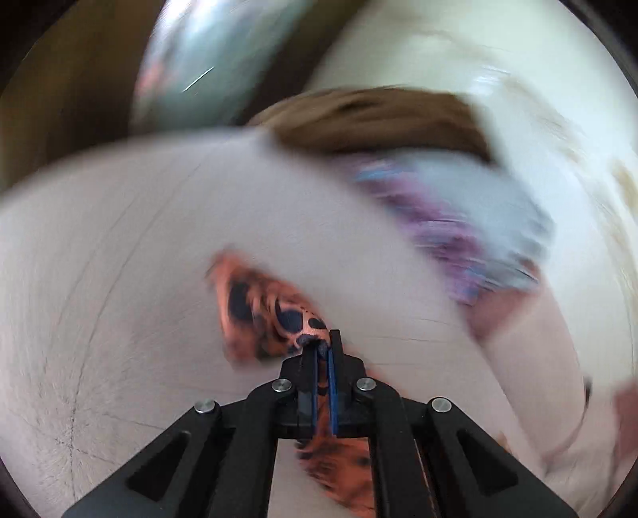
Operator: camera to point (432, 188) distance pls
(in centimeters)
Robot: Roughly 47.0 centimeters
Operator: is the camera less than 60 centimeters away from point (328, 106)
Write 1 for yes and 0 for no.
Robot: 1
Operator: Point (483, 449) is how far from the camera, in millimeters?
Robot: Roughly 42 millimeters
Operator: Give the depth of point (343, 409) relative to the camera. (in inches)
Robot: Roughly 2.7 inches
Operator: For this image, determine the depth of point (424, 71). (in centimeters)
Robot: Roughly 56.1 centimeters
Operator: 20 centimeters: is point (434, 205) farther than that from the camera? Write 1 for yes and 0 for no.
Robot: 1
